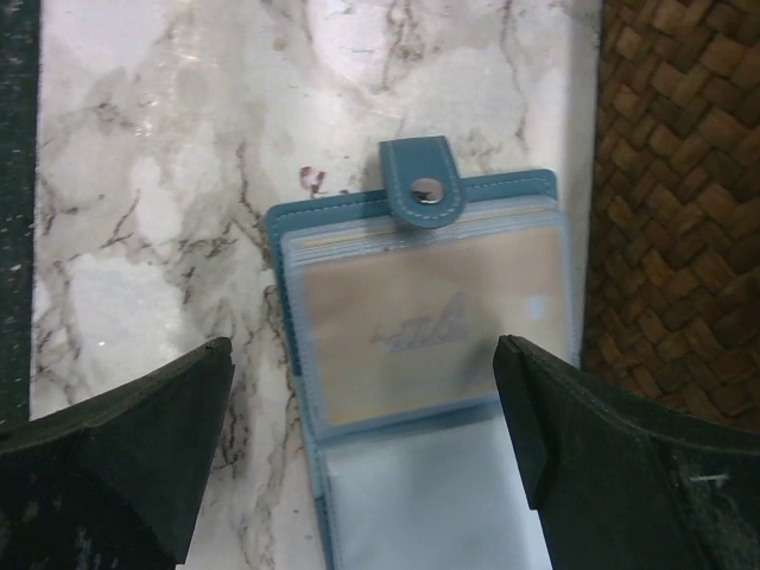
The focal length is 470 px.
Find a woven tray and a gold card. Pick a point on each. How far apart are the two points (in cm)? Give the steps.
Woven tray: pixel (673, 255), depth ~ 13.3 cm
Gold card: pixel (407, 323), depth ~ 15.1 cm
Difference in the image plane ~ 7.9 cm
Depth difference = 15.1 - 13.3 = 1.8 cm
Distance = sqrt(difference in the image plane**2 + depth difference**2) = sqrt(7.9**2 + 1.8**2) = 8.1 cm
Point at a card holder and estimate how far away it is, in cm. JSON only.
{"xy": [405, 278], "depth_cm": 14.8}
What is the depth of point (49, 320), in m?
0.15
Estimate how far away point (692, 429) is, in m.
0.07
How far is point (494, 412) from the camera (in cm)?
16.2
